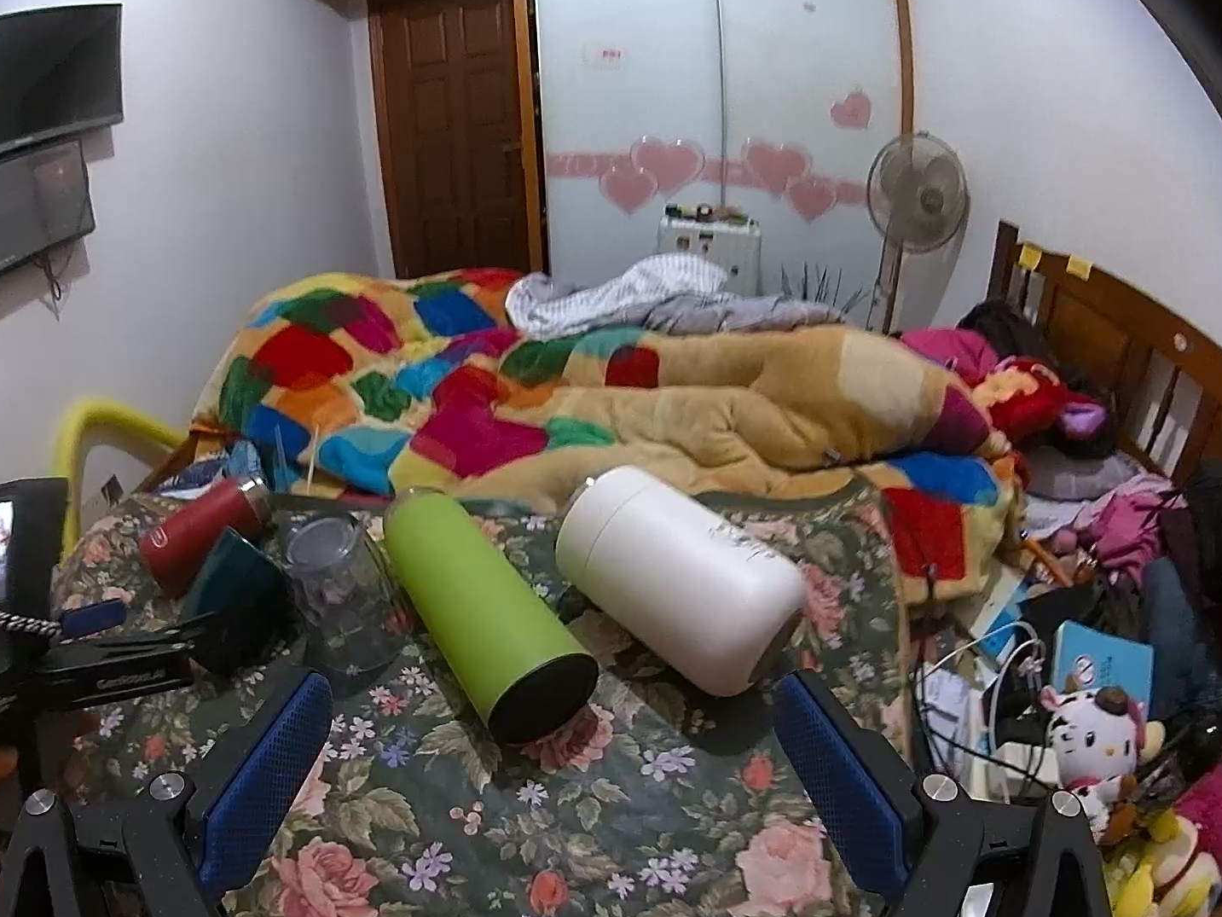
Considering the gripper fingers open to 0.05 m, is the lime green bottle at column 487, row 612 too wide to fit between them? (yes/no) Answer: yes
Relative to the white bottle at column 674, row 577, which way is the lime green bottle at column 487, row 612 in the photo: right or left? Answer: left
